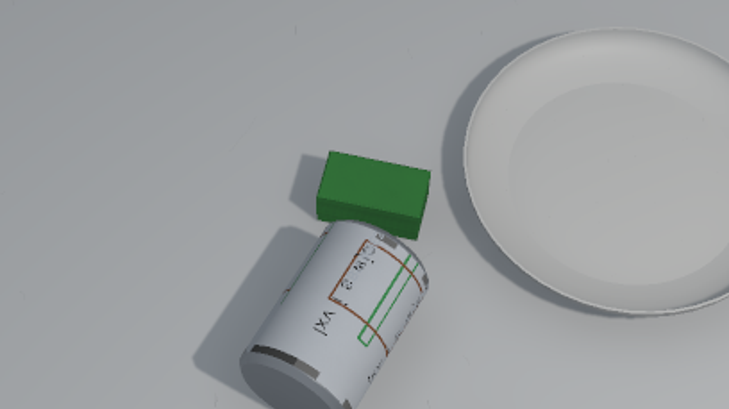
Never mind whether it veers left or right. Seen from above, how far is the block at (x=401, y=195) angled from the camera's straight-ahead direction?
around 79 degrees

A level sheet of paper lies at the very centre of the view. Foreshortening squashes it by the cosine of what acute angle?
around 30 degrees

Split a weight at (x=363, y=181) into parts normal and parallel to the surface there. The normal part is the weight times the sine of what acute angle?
around 90 degrees

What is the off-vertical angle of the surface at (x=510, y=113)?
around 70 degrees

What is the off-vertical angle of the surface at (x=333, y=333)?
around 74 degrees

